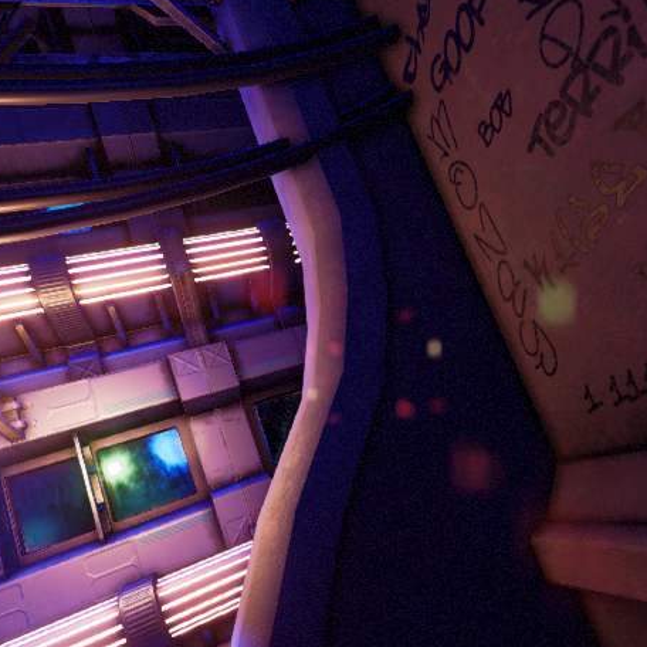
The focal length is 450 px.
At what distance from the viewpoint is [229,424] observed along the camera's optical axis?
7411 mm

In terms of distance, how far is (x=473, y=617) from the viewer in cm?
374

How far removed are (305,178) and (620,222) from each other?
3.04 m

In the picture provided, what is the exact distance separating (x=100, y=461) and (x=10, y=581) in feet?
5.89

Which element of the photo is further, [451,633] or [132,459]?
[132,459]

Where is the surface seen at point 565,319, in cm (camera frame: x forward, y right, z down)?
(410, 228, -2)

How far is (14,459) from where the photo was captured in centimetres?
661

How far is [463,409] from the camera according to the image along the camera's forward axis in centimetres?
451

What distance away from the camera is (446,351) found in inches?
186

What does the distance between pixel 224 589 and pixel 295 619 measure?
2863 millimetres

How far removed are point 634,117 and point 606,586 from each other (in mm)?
3610

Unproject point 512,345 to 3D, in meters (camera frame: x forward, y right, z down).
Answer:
(4.83, 2.09, 0.25)

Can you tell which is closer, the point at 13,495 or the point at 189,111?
the point at 13,495

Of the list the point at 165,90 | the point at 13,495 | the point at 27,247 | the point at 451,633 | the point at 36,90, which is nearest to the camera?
the point at 451,633

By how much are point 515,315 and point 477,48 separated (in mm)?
2576

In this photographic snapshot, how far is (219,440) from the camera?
728 cm

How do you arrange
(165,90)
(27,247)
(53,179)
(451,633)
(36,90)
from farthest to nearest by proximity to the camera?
(53,179), (27,247), (165,90), (36,90), (451,633)

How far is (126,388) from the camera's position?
6924mm

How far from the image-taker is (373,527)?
388 cm

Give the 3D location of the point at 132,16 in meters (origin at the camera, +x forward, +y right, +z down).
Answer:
(9.92, -3.62, -5.85)

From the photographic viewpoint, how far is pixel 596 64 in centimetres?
342

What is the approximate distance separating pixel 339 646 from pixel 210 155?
339 inches

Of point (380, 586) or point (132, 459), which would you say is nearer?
point (380, 586)
